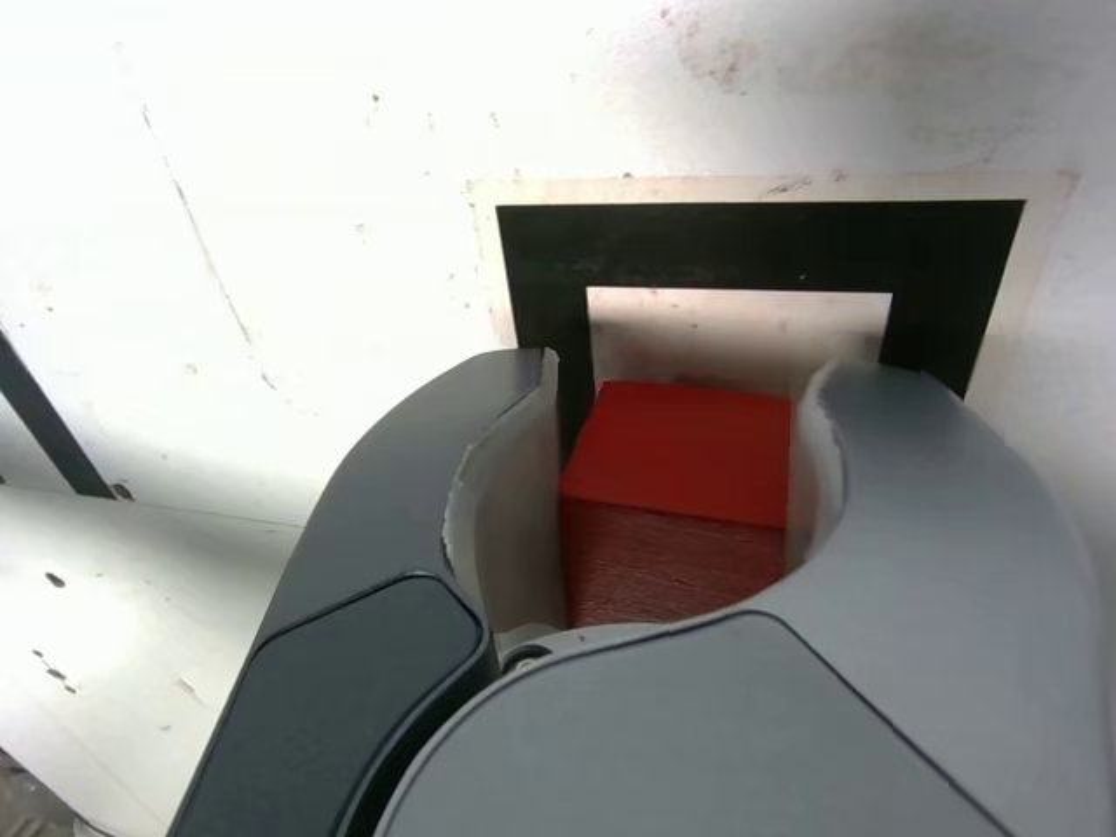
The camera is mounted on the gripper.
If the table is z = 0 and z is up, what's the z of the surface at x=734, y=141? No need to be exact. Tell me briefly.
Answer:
Its height is 0 cm.
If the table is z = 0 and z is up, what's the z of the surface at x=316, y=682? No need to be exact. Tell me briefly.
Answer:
It's 10 cm up.
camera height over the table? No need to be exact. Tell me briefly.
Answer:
It's 13 cm up.
